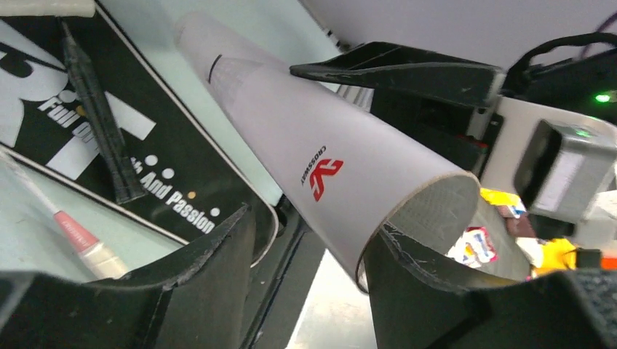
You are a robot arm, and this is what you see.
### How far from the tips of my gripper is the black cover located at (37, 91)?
34.2cm

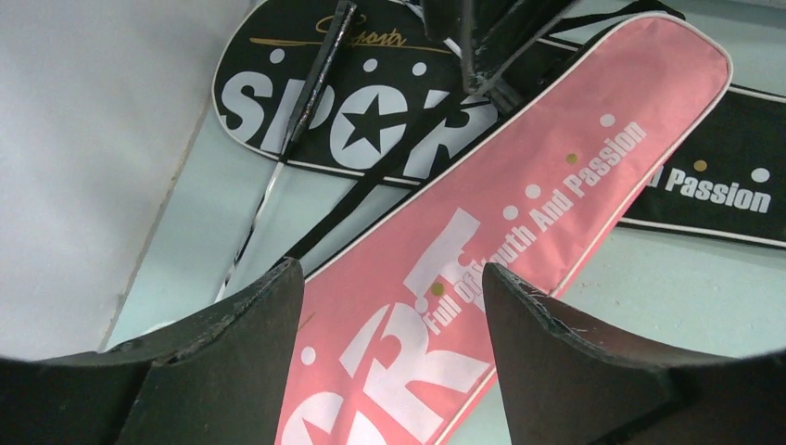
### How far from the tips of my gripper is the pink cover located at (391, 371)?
20.8cm

